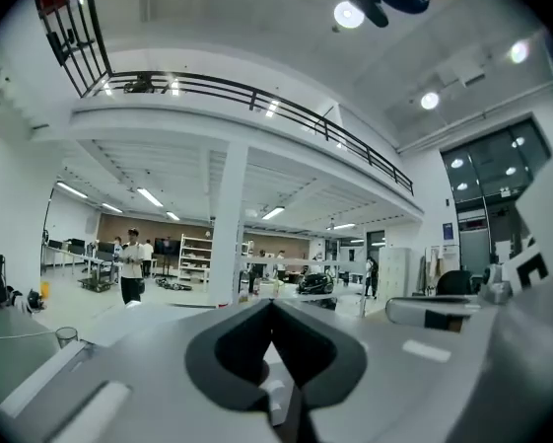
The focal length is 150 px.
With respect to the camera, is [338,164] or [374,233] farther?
[374,233]

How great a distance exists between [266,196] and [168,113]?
2.59 meters

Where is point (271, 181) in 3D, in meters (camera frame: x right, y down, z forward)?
(-0.090, -0.761, 2.756)

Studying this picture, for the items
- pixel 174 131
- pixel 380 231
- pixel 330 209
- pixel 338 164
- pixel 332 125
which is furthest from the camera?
pixel 380 231

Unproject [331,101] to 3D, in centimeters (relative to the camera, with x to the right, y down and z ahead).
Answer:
(146.0, -316.9, 324.3)

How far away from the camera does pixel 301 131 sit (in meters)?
1.69

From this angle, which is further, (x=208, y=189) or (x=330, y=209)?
(x=330, y=209)

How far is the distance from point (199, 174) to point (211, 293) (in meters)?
2.25

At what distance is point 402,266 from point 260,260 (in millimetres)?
4482

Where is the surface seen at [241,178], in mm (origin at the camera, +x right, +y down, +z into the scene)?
(-339, -421, 1390)

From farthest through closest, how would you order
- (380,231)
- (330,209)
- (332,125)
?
(380,231) > (330,209) > (332,125)

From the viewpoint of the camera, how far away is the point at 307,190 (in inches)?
111.96

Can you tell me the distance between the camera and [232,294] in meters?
1.19

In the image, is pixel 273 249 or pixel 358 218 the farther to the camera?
pixel 273 249

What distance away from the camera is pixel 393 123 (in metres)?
3.56

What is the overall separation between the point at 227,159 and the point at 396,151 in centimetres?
545.2

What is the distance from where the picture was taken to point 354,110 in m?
3.03

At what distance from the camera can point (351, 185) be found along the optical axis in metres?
2.16

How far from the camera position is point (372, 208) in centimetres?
374.7

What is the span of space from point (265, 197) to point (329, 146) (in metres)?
2.03

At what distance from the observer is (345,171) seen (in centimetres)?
204.9

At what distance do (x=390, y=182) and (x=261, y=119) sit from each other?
2.65m

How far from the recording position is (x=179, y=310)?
1.200 ft
